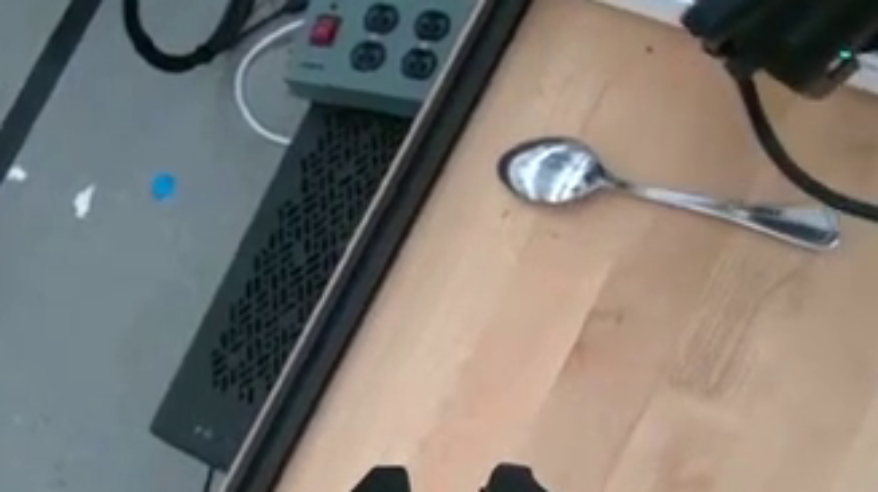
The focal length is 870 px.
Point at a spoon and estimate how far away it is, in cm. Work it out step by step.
Pixel: (651, 194)
Edges: (502, 163), (835, 217)
Span in the image = sqrt((835 - 502)**2 + (217 - 163)**2) = 337 px
Real span ~ 17.4 cm
Depth = focal length * real span / span in the image = 870 * 17.4 / 337 = 44.9 cm
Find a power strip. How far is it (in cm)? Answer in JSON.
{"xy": [382, 41], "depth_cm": 80.2}
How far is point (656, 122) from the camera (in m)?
0.475
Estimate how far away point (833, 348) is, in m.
0.427
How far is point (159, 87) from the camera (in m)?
1.632
